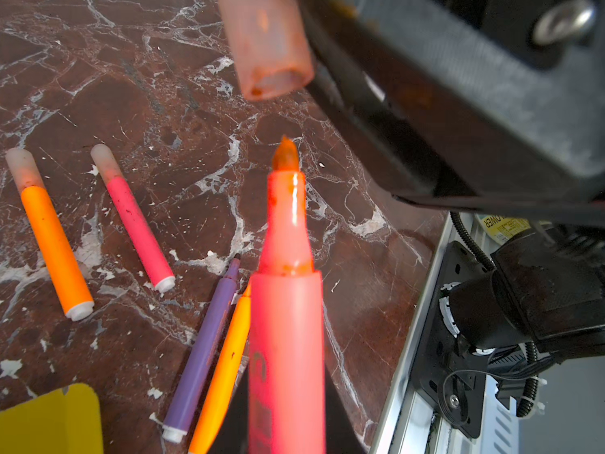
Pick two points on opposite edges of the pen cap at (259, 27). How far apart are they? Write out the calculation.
Real span ≈ 1.5 cm
Edge pixels: (227, 36), (301, 16)
Span in the image = √((301 - 227)² + (36 - 16)²) = 77 px
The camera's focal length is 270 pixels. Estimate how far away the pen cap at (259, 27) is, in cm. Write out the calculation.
Depth = focal length × real span / span in the image = 270 × 1.5 / 77 = 5.3 cm
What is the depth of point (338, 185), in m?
0.350
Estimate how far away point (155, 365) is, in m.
0.186
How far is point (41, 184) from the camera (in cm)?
21.0
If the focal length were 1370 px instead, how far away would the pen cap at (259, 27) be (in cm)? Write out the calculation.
Depth = focal length × real span / span in the image = 1370 × 1.5 / 77 = 26.7 cm
